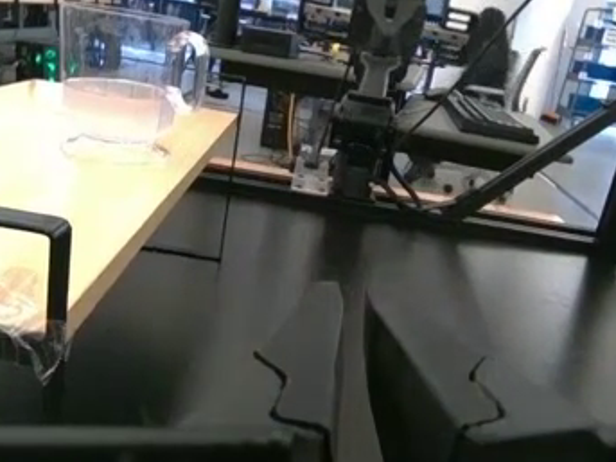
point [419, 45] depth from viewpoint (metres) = 0.604
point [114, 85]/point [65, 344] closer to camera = point [65, 344]
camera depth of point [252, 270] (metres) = 0.578
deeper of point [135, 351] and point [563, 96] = point [563, 96]
